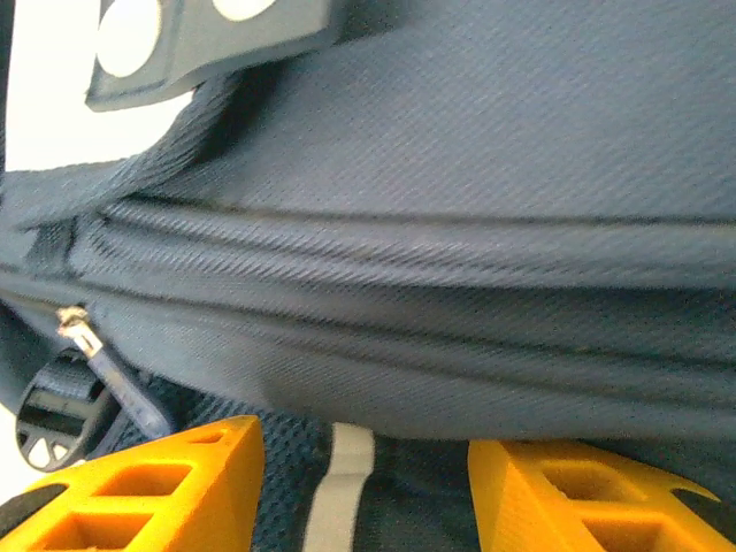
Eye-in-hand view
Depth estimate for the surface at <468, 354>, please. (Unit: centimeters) About 7 centimeters.
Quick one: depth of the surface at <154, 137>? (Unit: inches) About 3 inches.
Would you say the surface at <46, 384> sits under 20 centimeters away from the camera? Yep.
